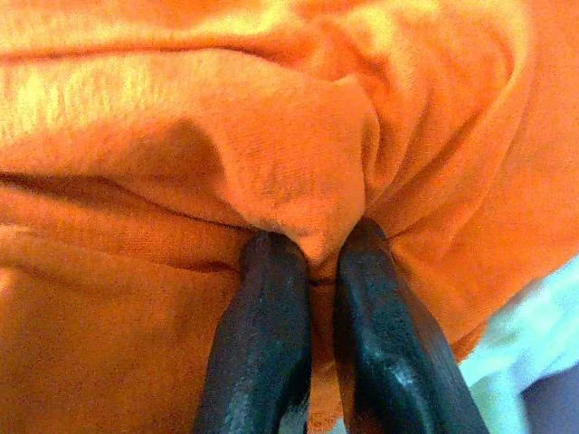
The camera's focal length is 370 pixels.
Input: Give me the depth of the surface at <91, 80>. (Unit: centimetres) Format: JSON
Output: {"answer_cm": 6.4}
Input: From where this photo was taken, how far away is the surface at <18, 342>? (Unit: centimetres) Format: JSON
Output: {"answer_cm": 6.6}
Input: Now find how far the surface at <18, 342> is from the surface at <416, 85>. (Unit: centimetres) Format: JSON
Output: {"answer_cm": 9.1}
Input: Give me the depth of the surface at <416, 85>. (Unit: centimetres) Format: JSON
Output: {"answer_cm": 7.7}
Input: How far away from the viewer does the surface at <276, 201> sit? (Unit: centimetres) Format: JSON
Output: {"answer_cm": 7.0}
